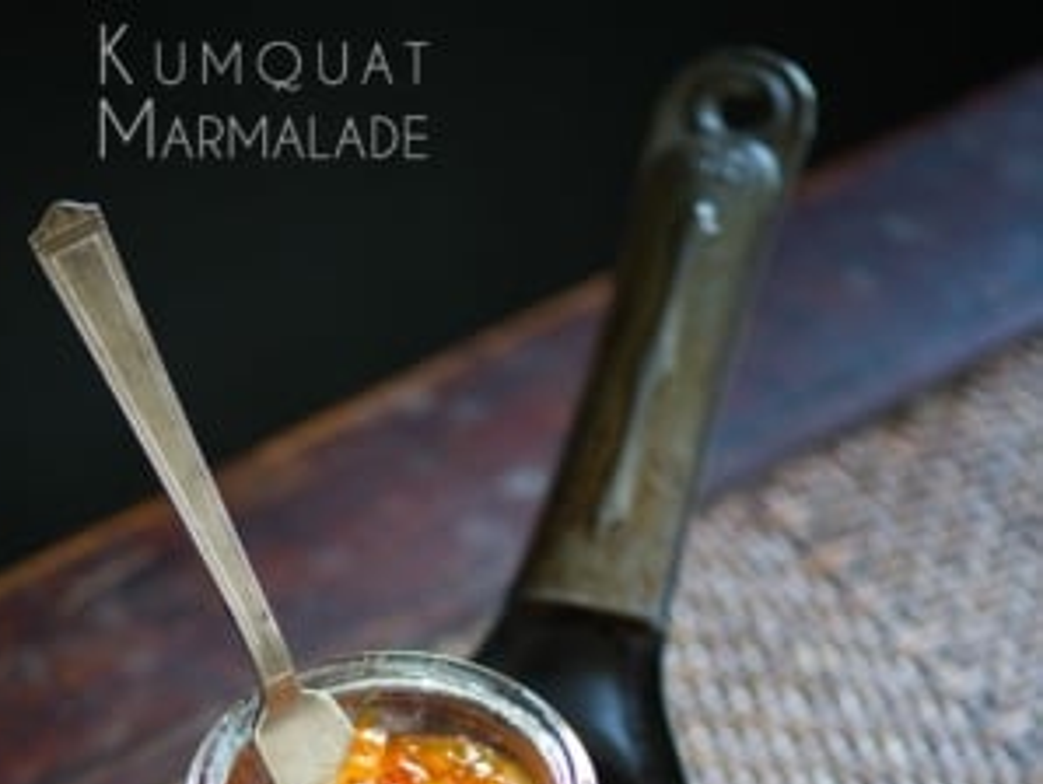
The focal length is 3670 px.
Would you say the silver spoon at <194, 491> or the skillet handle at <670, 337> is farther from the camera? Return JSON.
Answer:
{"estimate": "skillet handle"}
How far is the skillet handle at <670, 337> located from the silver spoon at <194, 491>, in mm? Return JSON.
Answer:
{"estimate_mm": 147}
